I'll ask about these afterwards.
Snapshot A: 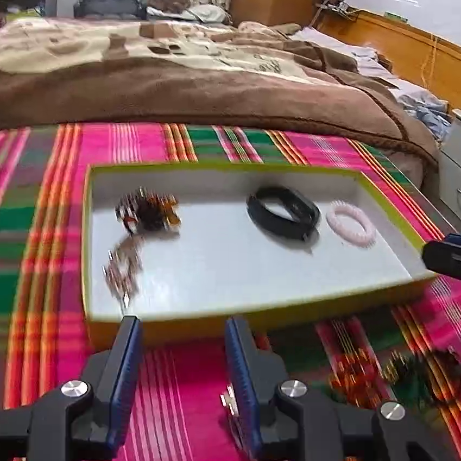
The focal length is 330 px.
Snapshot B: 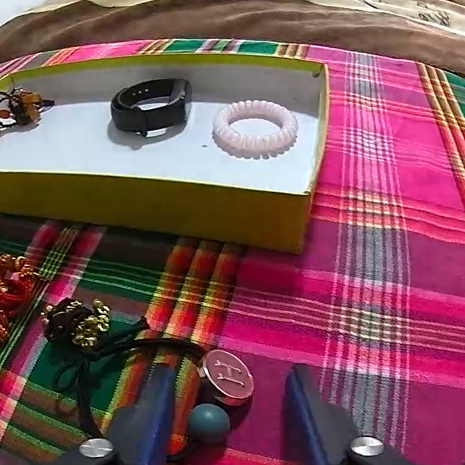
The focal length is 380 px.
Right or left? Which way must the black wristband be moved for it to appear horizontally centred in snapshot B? Right
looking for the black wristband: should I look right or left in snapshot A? Right
